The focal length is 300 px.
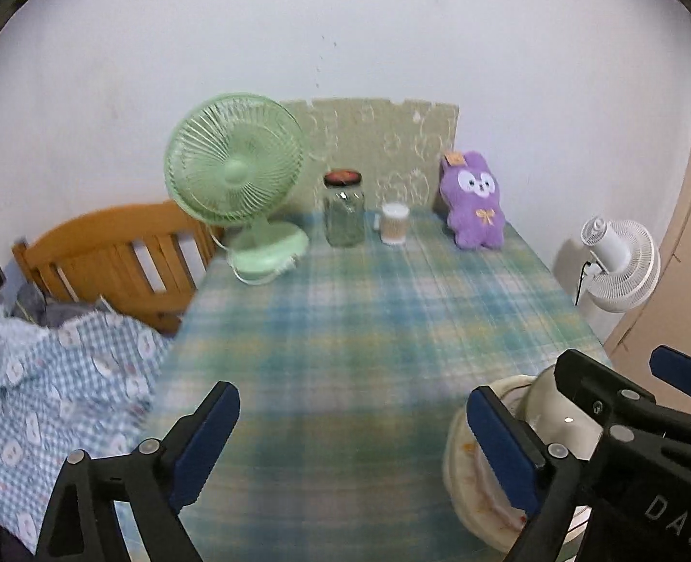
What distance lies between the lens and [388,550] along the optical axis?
19.3 centimetres

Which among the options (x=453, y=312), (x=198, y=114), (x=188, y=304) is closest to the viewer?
(x=198, y=114)

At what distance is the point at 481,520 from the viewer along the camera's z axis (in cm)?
17.6

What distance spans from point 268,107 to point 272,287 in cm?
29.4

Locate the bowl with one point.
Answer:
(561, 424)

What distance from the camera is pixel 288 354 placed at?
391 millimetres

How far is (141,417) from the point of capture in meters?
0.469

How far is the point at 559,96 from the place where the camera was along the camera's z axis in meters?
0.480

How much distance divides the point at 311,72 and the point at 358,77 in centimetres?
9.4

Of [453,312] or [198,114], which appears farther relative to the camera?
[453,312]

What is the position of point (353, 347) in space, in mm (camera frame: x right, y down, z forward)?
(11, 90, 398)

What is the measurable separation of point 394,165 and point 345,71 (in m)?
0.237

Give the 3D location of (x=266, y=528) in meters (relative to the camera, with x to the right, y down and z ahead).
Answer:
(-0.081, 0.243, 0.211)

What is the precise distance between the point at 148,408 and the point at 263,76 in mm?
748

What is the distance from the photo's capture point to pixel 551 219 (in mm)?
703

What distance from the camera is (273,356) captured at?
388 millimetres

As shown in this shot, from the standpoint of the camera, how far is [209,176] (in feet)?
1.230

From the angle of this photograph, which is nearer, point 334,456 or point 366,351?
point 334,456
